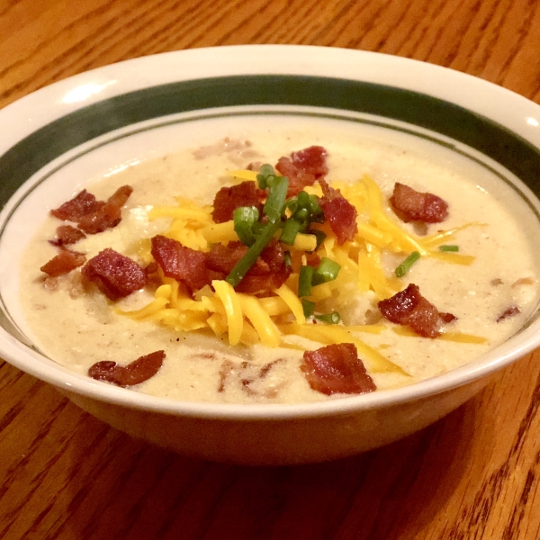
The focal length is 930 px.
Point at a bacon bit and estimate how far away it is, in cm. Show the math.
Pixel: (94, 211)
Endpoints: (53, 215), (125, 202)
Size in the image = √((125 − 53)² + (215 − 202)²) = 73 px
Physical size ≈ 2.4 cm
Depth = focal length × physical size ÷ size in the image = 930 × 2.4 ÷ 73 = 30.6 cm
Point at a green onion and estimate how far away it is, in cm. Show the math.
Pixel: (252, 254)
Endpoints: (230, 283), (278, 220)
Size in the image = √((278 − 230)² + (283 − 220)²) = 79 px
Physical size ≈ 2.1 cm
Depth = focal length × physical size ÷ size in the image = 930 × 2.1 ÷ 79 = 24.7 cm
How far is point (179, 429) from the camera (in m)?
0.207
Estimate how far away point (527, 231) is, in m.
0.280
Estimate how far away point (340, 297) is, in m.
0.260
